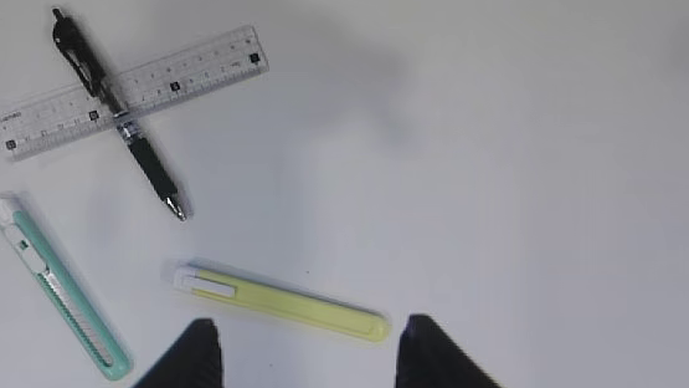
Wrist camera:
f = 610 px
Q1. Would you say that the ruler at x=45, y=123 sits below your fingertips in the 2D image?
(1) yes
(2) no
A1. 2

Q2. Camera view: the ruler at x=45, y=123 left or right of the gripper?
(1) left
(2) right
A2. 1

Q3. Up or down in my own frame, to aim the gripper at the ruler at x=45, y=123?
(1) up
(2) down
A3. 2

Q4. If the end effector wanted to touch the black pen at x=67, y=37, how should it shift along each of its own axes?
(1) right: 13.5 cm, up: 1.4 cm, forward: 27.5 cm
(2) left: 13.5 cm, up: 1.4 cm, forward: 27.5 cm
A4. 2

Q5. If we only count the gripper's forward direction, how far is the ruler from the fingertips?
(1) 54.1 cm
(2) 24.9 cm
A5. 2

